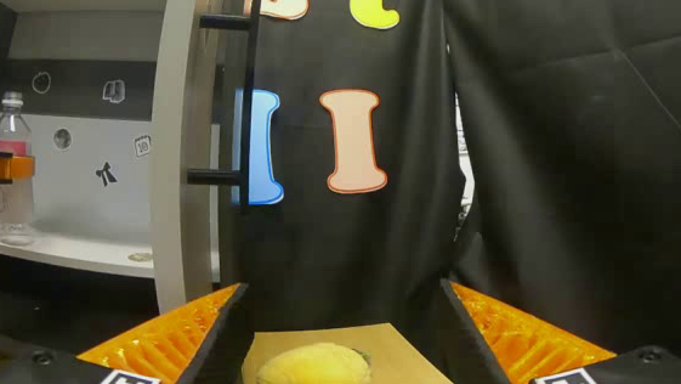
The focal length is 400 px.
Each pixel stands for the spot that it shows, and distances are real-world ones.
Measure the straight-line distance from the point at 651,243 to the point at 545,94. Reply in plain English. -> distance from the point at 651,243 to the point at 545,94 is roughly 44.7 cm
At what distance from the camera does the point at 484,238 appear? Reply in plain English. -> Seen from the camera, the point at 484,238 lies at a depth of 100.2 cm.
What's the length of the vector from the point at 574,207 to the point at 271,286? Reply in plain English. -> Taking depth into account, the point at 574,207 and the point at 271,286 are 75.4 cm apart.
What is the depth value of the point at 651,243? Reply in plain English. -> The range from the camera to the point at 651,243 is 57.1 cm.
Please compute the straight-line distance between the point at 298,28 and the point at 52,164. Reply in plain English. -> Between the point at 298,28 and the point at 52,164, the distance is 71.6 cm.
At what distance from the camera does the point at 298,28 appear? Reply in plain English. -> Along the camera's viewing axis, the point at 298,28 is 93.9 cm out.
